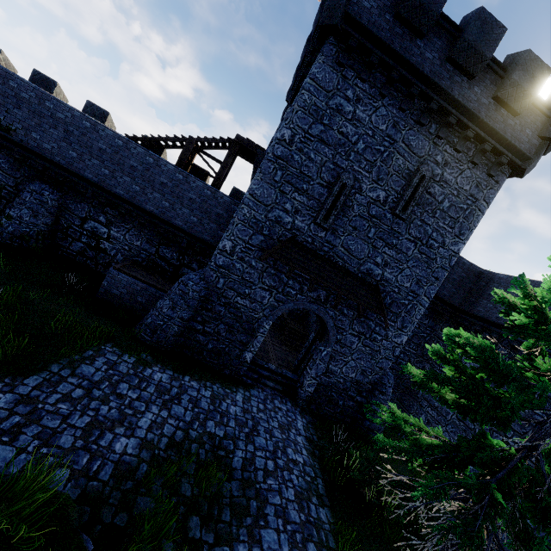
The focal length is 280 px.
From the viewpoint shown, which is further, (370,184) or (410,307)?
(410,307)

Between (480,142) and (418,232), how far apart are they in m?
4.50

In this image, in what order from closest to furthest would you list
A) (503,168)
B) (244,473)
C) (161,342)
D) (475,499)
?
(475,499), (244,473), (161,342), (503,168)

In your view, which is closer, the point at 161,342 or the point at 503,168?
the point at 161,342

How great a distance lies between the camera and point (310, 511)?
23.7 feet

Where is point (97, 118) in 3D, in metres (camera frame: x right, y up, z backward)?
(-10.50, 9.28, -16.27)

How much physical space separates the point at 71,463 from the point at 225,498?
3476 mm

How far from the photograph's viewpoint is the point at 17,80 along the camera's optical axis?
11.9m

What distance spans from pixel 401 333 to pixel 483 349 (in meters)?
8.83

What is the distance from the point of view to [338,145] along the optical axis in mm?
11141

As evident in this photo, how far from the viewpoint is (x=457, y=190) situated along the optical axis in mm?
12133

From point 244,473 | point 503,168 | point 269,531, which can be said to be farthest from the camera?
point 503,168

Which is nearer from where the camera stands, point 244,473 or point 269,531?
point 269,531

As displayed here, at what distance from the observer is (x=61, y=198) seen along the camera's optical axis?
43.5ft

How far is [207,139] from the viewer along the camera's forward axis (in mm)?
14227

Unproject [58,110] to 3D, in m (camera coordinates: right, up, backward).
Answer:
(-9.67, 7.36, -12.30)

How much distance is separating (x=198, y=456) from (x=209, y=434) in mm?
802

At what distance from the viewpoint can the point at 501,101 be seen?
1098cm

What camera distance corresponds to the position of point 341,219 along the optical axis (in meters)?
11.7

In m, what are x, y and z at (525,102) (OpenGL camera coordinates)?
(9.89, 6.86, -10.89)

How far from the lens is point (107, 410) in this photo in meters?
6.89

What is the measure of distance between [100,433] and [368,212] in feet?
38.0

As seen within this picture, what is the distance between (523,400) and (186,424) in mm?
7927
